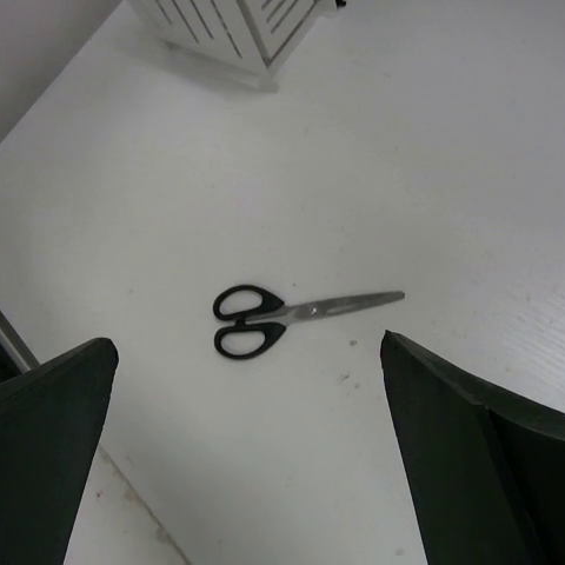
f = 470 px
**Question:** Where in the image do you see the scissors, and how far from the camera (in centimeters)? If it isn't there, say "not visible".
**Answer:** (285, 316), 38.0 cm

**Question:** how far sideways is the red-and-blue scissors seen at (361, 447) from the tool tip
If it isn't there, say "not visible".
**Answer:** not visible

